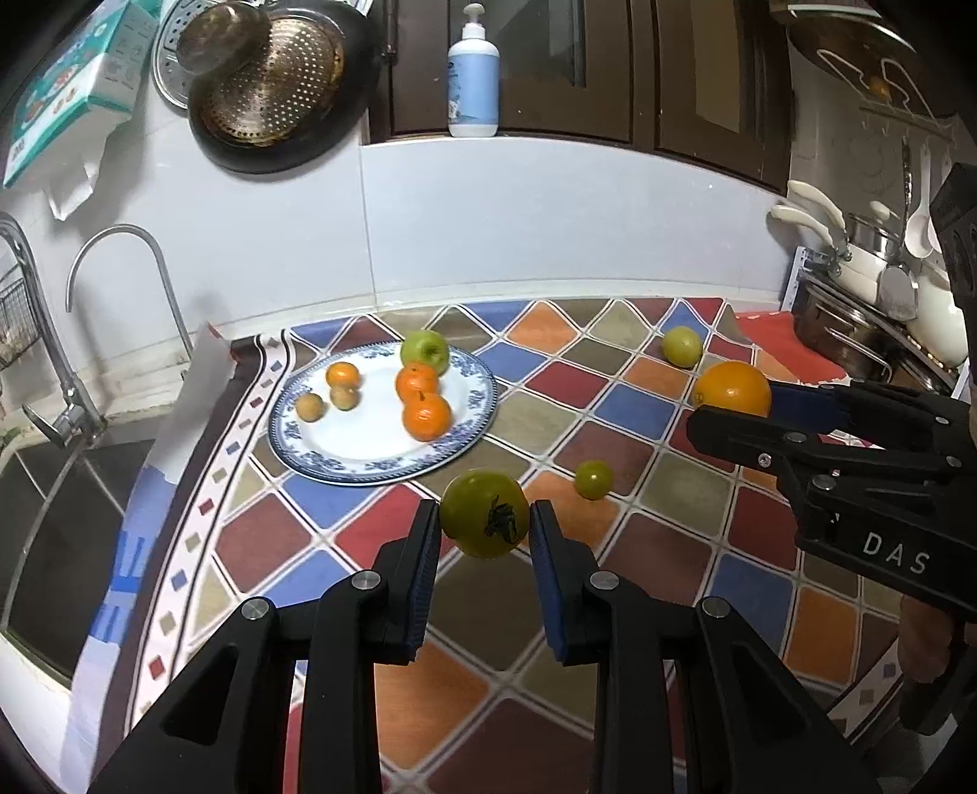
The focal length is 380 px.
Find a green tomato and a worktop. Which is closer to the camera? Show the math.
Green tomato: pixel (486, 512), depth ≈ 10.5 cm
Worktop: pixel (611, 439), depth ≈ 31.1 cm
Comparison: 10.5 < 31.1
Closer: green tomato
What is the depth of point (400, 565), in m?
0.086
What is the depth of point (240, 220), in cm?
33.3
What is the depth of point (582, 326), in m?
0.465
